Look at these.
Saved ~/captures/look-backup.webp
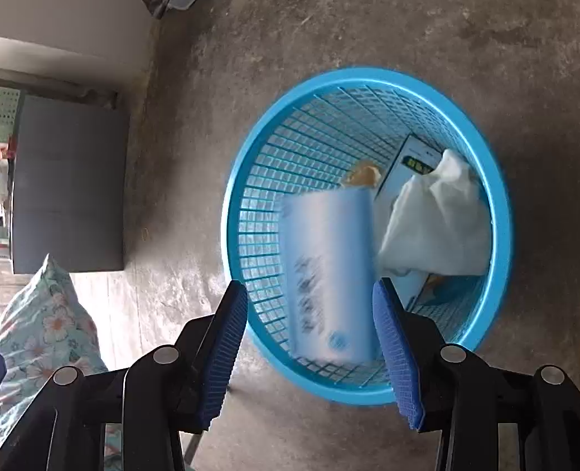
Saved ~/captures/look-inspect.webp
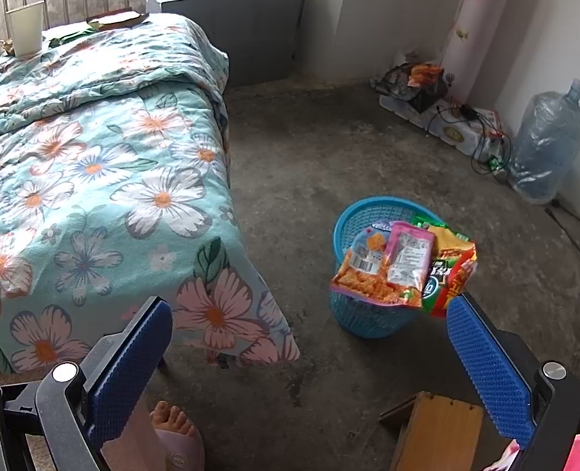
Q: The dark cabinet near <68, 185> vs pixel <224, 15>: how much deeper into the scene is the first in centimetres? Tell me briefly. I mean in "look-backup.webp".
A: About 22.6 cm further away.
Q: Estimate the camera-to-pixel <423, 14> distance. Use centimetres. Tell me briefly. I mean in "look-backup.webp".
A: It's 38.8 cm away.
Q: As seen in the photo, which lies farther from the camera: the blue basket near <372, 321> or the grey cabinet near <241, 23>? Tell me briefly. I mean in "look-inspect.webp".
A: The grey cabinet is deeper.
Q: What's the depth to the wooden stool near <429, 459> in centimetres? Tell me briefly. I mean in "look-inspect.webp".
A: About 39.2 cm from the camera.
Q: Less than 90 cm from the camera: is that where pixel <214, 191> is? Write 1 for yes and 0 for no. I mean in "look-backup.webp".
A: 1
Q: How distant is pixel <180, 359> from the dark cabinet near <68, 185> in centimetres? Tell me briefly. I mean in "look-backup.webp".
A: The distance is about 110.6 cm.
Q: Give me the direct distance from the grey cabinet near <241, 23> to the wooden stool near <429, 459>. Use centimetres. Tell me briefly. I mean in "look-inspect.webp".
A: Roughly 137.0 cm in a straight line.
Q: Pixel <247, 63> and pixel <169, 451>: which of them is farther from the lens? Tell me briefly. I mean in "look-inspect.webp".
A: That's pixel <247, 63>.
